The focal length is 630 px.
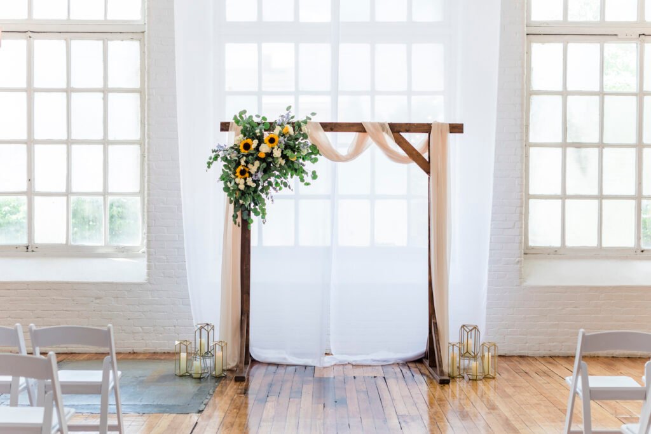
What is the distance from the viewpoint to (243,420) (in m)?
4.00

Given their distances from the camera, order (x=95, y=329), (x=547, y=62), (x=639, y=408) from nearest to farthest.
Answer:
(x=95, y=329) → (x=639, y=408) → (x=547, y=62)

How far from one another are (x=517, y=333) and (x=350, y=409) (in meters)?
2.32

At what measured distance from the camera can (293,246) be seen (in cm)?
548

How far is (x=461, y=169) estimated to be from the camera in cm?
557

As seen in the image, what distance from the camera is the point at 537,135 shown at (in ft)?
20.2

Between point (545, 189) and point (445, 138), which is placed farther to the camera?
point (545, 189)

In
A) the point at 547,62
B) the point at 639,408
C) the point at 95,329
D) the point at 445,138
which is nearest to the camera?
the point at 95,329

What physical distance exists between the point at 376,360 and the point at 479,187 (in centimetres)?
178

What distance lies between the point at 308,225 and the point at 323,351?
1093mm

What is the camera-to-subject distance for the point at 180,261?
5.88 metres

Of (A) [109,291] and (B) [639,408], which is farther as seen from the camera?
(A) [109,291]

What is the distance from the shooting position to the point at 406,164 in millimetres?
5691

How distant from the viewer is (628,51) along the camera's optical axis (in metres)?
6.16

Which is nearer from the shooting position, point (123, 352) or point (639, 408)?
point (639, 408)

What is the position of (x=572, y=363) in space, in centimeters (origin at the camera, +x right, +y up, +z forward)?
(220, -130, 558)

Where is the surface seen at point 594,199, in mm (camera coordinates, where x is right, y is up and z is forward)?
(2648, 169, 6172)

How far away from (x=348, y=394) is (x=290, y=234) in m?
1.56

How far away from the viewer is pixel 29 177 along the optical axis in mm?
6223

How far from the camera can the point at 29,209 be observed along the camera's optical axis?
20.4 ft

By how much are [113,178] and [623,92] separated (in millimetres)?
5096

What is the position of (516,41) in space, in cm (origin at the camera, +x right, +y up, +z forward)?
(178, 164, 584)

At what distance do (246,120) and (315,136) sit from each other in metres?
0.61
